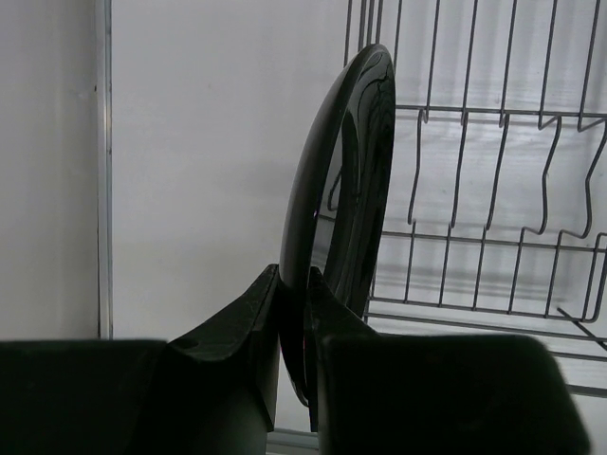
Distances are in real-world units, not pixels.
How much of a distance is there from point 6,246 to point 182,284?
5.98 inches

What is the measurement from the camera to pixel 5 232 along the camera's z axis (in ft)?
1.033

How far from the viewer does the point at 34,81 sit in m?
0.333

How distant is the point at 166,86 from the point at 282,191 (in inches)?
5.99

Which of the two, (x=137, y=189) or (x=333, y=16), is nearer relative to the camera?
(x=333, y=16)

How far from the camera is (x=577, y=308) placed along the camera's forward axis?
1.093 feet

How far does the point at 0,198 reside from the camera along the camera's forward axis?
30.9 centimetres

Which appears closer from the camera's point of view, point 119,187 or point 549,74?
point 549,74

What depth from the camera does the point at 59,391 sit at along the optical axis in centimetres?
3.1

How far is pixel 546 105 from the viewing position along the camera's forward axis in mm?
318

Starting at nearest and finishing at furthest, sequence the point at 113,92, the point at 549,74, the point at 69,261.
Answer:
the point at 549,74 < the point at 113,92 < the point at 69,261

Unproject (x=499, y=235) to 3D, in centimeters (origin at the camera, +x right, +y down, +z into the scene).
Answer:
(17.5, 0.2, 33.5)

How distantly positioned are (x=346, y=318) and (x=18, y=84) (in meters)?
0.374

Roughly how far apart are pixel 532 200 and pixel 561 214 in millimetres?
28

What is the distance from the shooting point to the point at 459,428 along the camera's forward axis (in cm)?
3.0

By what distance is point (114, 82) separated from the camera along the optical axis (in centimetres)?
36.3

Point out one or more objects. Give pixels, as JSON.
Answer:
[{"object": "black plate", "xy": [346, 161]}]

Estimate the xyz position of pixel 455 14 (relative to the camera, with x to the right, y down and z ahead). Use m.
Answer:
(0.130, -0.189, 0.318)
